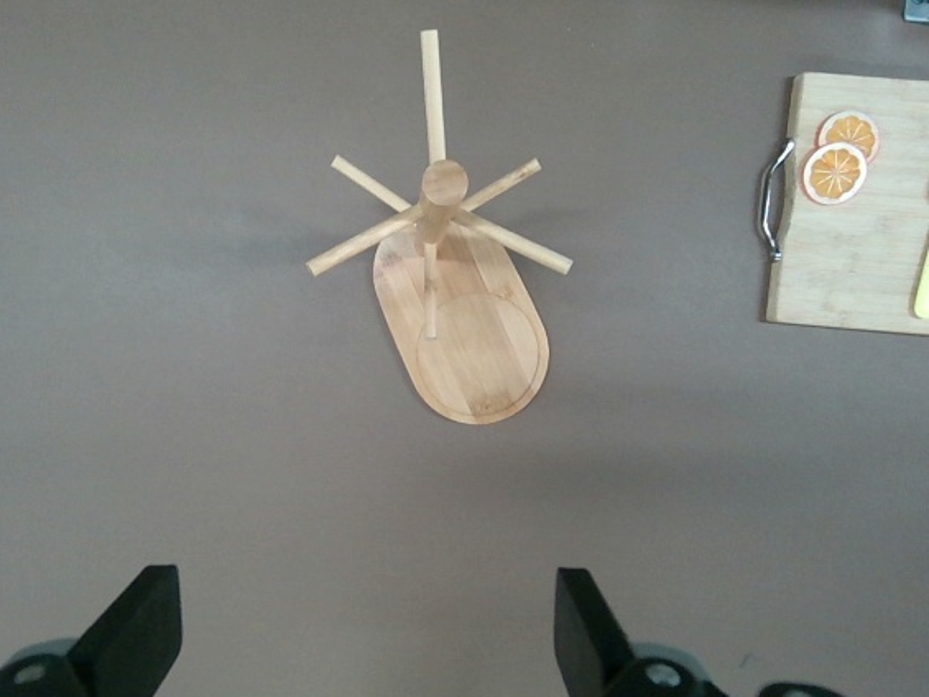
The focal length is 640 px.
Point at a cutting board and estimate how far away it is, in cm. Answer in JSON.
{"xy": [847, 273], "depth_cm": 61.3}
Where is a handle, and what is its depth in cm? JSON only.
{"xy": [788, 147], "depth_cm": 60.9}
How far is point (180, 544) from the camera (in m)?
0.642
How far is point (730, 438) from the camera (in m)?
0.640
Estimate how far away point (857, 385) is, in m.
0.638
